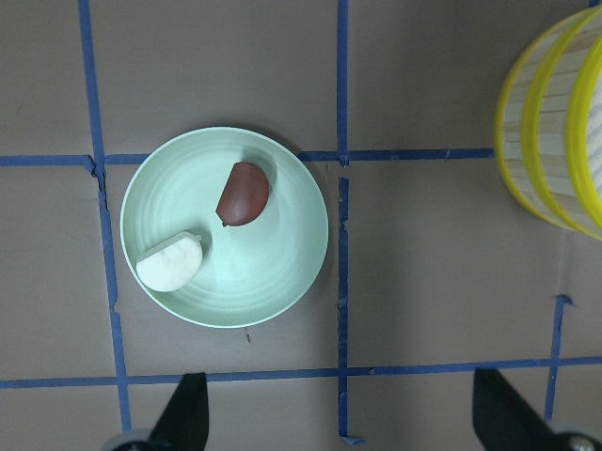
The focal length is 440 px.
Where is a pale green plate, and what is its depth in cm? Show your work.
Position in the image: (261, 263)
Edge pixels: (120, 227), (327, 227)
Span in the image = 327 - 120 = 207 px
Physical span ≈ 20.0 cm
Distance = focal length × physical span / span in the image = 440 × 20.0 / 207 = 42.5 cm
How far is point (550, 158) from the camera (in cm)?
36.2
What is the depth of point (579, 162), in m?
0.33
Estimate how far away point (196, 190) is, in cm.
43.7
